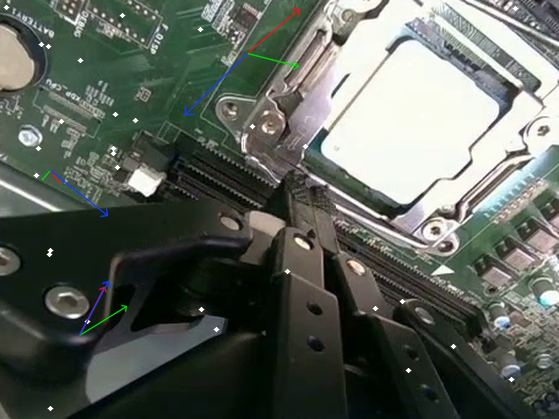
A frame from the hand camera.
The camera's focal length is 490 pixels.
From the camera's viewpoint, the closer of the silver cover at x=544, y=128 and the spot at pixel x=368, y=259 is the silver cover at x=544, y=128.
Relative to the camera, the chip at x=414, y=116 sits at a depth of 5.8 inches.
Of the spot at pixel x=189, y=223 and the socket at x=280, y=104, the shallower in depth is the spot at pixel x=189, y=223.
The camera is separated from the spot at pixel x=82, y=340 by 2.6 inches.
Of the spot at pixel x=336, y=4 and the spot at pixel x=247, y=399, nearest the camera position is the spot at pixel x=247, y=399.
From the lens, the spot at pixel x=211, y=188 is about 6.6 inches away.
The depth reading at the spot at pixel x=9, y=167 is 6.7 inches.
